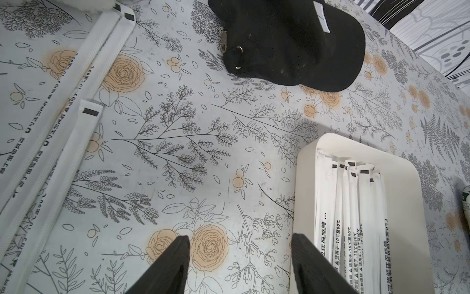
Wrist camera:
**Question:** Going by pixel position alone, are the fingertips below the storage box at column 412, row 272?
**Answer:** No.

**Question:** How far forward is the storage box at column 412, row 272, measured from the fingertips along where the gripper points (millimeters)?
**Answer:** Approx. 61 mm.

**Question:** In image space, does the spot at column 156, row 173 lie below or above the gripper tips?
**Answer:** Above.

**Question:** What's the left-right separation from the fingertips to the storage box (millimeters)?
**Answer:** Right: 228 mm.

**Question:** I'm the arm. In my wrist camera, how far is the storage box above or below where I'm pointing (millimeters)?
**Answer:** Down: 144 mm.

